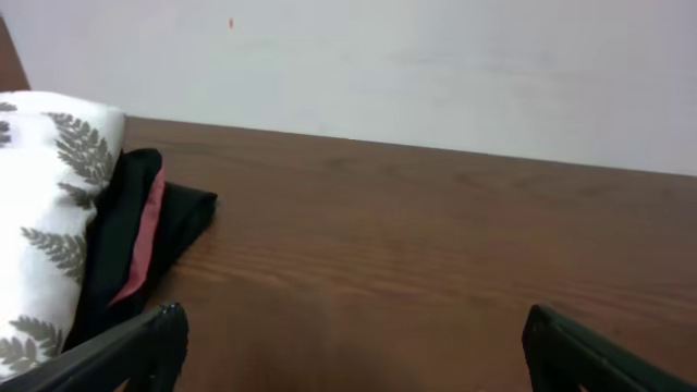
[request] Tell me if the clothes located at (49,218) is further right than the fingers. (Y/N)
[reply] N
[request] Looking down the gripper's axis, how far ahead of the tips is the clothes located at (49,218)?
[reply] Close to 0.105m.
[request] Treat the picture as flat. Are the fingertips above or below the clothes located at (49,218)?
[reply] The fingertips appear below the clothes located at (49,218) in the picture.
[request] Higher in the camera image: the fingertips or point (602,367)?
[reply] The fingertips are higher in the camera image.
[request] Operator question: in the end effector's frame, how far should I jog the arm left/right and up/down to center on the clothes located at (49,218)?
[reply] Move the gripper 0.175m left and 0.028m down.
